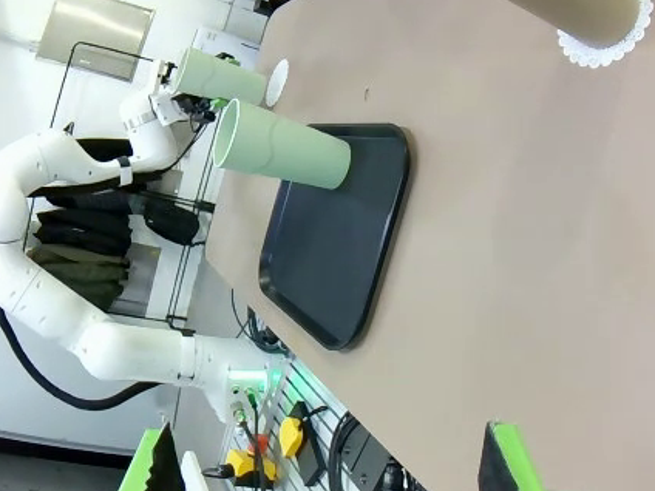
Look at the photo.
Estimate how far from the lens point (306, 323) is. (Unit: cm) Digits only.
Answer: 70.1
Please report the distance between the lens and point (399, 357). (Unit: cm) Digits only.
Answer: 53.3
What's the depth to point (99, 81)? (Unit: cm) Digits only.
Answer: 402.0
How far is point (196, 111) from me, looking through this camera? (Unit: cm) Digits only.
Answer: 112.3
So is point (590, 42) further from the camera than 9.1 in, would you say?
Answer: Yes.
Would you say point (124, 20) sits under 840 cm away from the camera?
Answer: Yes.
